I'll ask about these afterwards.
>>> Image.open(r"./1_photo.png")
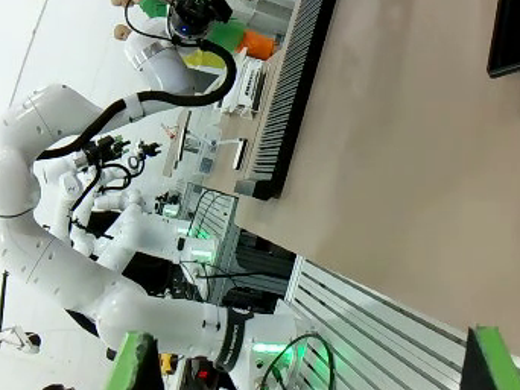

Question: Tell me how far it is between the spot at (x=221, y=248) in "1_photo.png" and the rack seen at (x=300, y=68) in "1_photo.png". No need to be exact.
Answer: About 1.3 m, straight-line.

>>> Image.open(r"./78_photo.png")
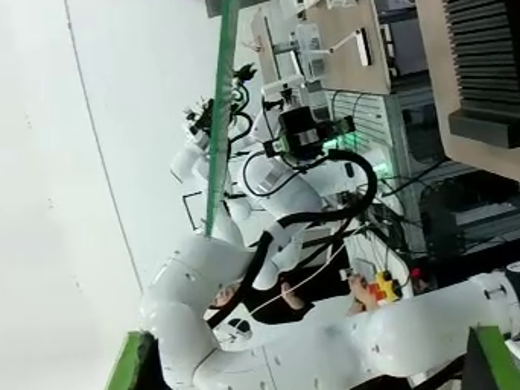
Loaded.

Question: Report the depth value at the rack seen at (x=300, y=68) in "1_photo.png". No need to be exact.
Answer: About 1.0 m from the camera.

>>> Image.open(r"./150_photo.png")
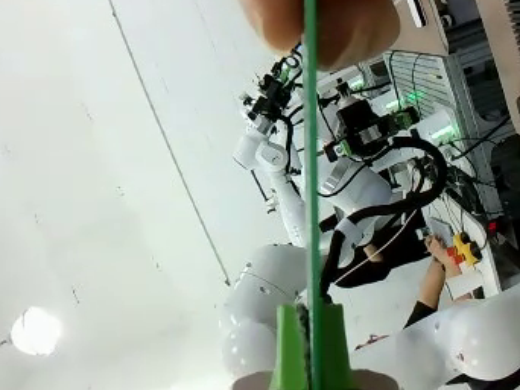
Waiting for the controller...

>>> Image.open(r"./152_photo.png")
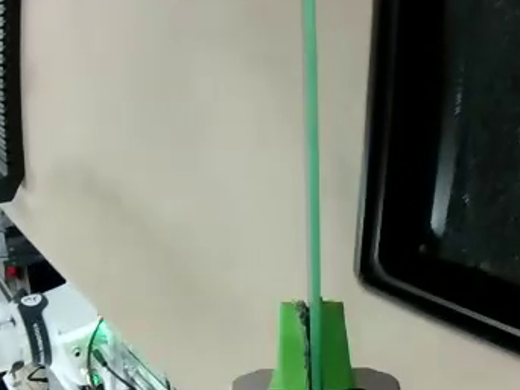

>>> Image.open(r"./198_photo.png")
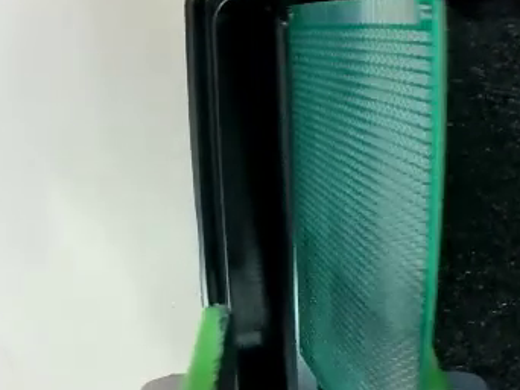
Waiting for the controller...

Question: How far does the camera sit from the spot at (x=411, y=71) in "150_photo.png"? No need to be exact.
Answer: About 2.2 m from the camera.

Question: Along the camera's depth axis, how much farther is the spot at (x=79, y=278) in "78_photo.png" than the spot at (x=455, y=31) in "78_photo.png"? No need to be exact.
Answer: 4.6 m, approximately.

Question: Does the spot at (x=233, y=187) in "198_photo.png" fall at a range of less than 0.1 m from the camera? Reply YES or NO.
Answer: NO

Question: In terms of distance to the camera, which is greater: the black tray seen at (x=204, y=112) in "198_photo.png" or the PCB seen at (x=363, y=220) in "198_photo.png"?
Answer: The black tray is the more distant one.

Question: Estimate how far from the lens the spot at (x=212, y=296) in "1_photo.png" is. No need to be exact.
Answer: 2.2 m from the camera.

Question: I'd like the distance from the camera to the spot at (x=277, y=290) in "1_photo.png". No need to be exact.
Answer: 2.2 m, roughly.

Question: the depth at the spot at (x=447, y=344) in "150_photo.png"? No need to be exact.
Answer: It's roughly 0.7 m from the lens.

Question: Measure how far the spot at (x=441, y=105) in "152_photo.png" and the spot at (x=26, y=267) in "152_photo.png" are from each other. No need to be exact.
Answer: Estimated: 2.2 m.

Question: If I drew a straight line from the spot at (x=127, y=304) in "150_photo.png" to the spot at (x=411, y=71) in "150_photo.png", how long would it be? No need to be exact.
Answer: Best guess: 4.4 m.

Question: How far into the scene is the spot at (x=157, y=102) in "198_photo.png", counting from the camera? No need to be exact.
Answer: Maybe 0.2 m.

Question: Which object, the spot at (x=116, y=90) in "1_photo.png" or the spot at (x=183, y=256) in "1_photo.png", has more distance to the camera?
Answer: The farther one is the spot at (x=116, y=90) in "1_photo.png".

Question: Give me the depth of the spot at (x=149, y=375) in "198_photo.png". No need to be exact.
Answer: Roughly 0.3 m.

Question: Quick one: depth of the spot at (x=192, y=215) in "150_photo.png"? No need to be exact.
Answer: Estimated at 5.4 m.

